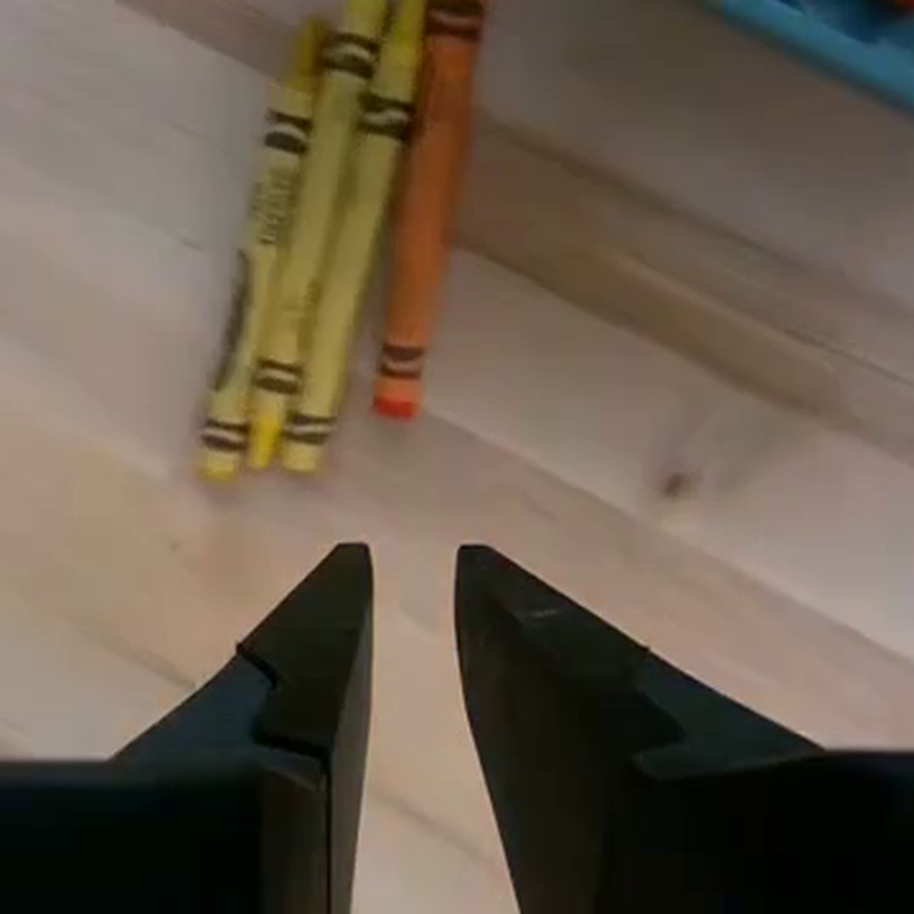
the orange crayon located at (445, 148) forward separation from fingertips along the gripper's axis: 2.6 inches
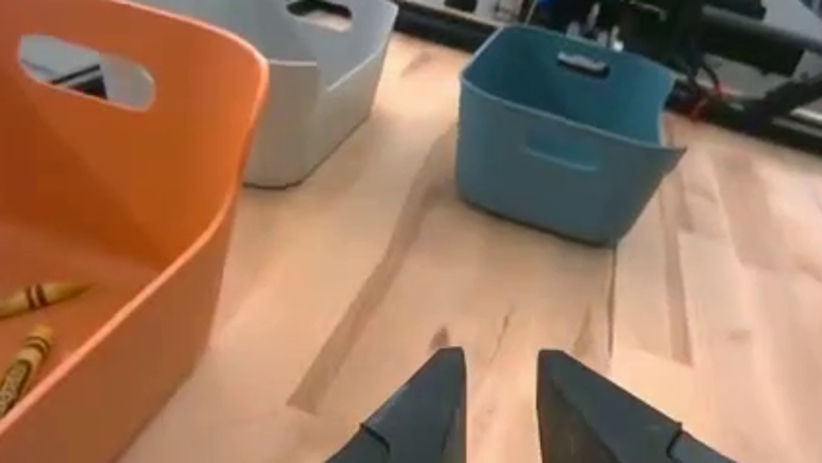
the white bin located at (317, 107) forward separation from fingertips along the gripper's axis: 11.0 inches
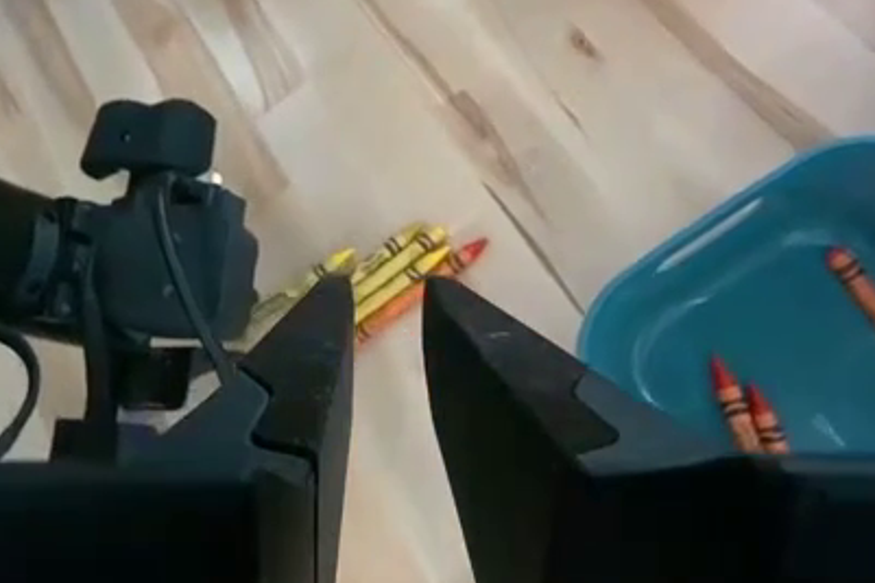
the teal bin located at (729, 295) forward separation from fingertips along the gripper's axis: 7.1 inches
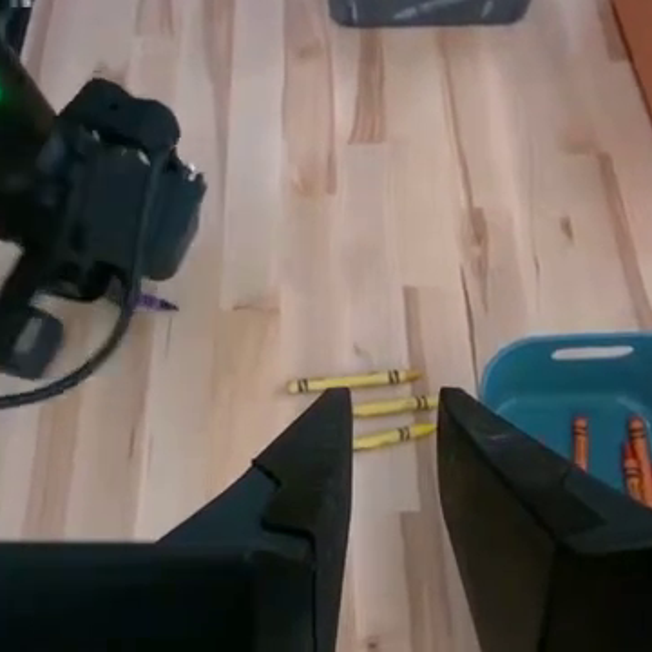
the yellow crayon located at (395, 377) forward separation from fingertips along the gripper's axis: 10.3 inches
